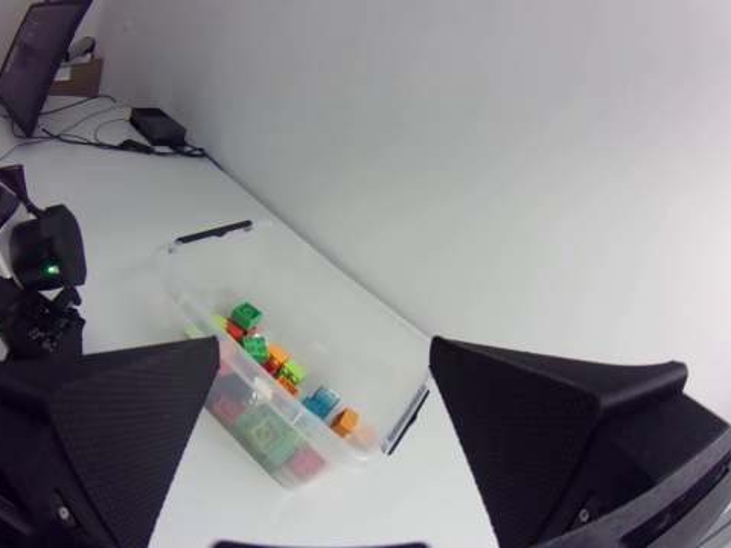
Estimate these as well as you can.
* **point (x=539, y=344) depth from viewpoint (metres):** 0.580
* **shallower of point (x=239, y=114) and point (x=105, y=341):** point (x=105, y=341)
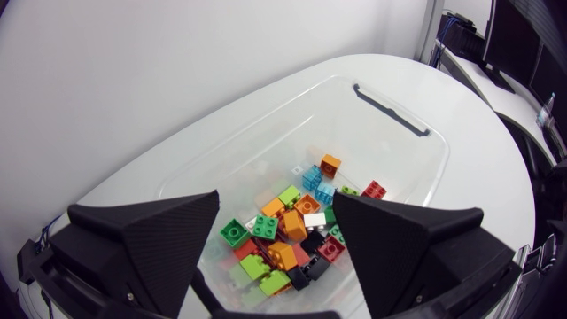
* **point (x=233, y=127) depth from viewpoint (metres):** 0.459
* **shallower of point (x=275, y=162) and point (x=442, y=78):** point (x=275, y=162)
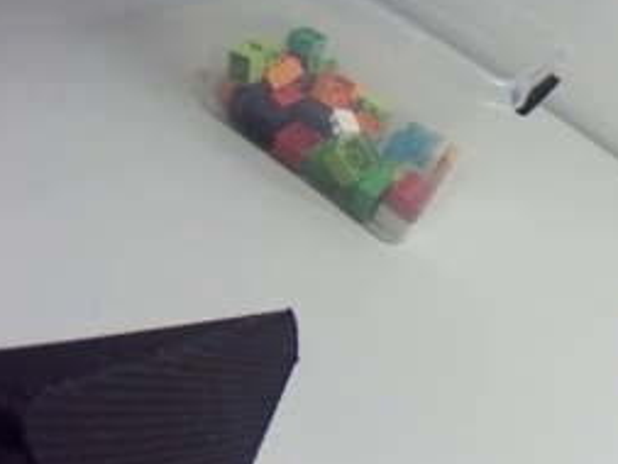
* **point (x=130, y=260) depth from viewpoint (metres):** 0.377
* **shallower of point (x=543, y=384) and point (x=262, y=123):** point (x=543, y=384)
